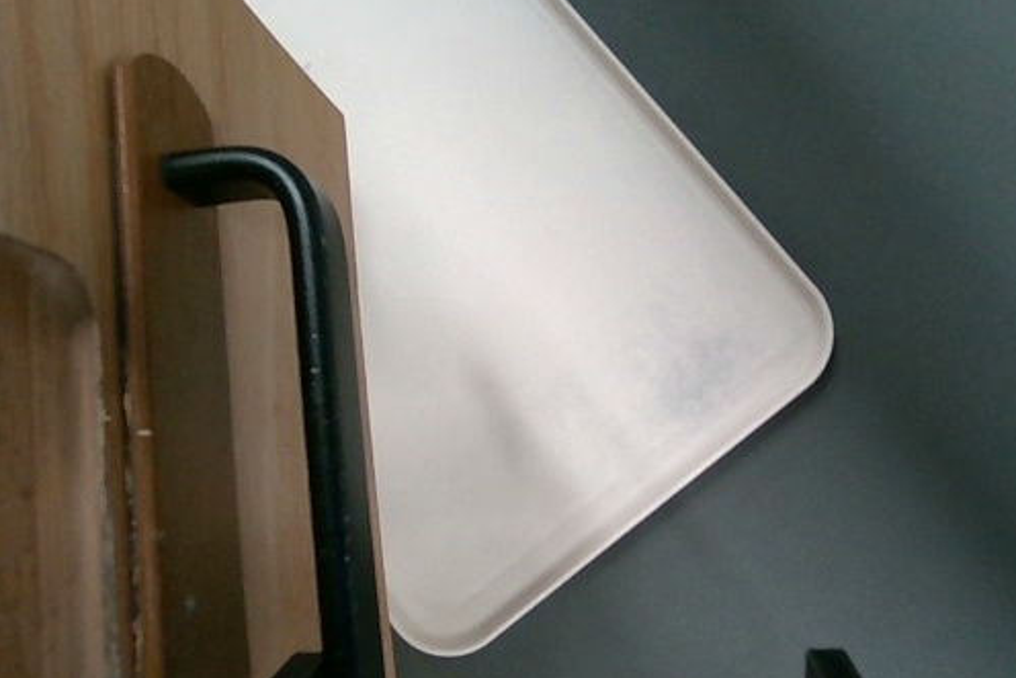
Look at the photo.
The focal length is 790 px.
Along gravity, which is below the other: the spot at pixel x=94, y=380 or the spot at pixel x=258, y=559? the spot at pixel x=258, y=559
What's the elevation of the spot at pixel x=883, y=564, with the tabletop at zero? 0.0 centimeters
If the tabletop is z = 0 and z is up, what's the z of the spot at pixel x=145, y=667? 27.2 centimeters
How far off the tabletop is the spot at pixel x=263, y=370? 22.6 centimeters
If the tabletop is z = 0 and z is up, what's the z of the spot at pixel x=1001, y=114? 0.0 centimeters
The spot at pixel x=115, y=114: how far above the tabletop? 26.6 centimeters
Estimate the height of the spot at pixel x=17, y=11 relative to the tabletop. 28.8 centimeters
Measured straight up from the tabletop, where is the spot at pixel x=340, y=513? 26.2 centimeters
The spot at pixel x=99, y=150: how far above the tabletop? 27.1 centimeters
